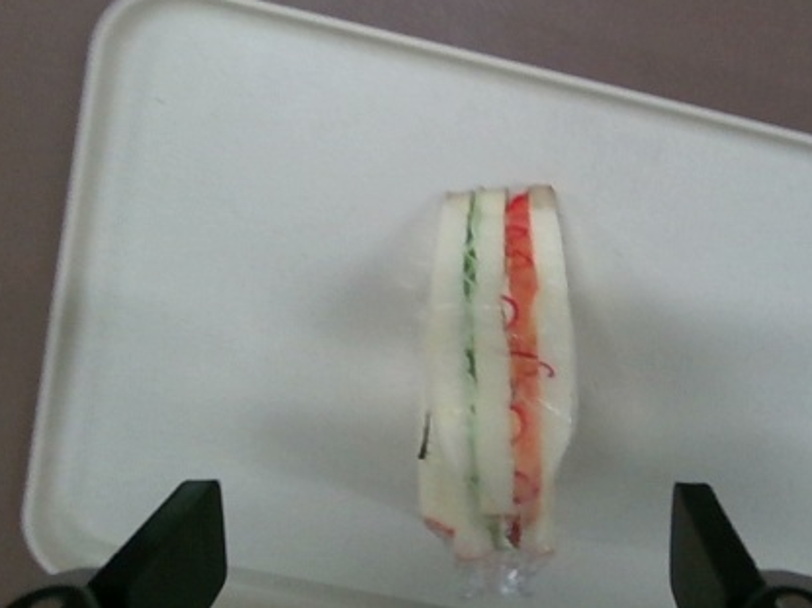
- est. length of the sandwich (inches): 6
- the sandwich seen at (499,366) to the tray seen at (233,260) straight line (inches): 5
- breadth of the sandwich (inches): 2
- nearer the camera, the tray or the sandwich: sandwich
